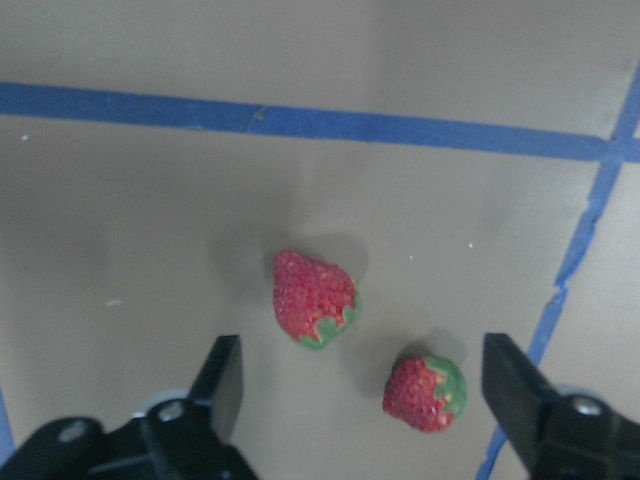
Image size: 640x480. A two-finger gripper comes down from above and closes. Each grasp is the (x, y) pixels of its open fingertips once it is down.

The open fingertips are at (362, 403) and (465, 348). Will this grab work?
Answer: Yes

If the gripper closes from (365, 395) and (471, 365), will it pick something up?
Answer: Yes

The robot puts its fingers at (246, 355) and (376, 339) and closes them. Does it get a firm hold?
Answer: No

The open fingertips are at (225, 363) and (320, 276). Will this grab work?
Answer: No

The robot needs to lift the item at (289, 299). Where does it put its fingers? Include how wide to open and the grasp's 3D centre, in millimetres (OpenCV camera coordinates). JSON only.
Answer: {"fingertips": [[245, 306], [377, 274]], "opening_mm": 52, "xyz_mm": [-6, 20, 181]}

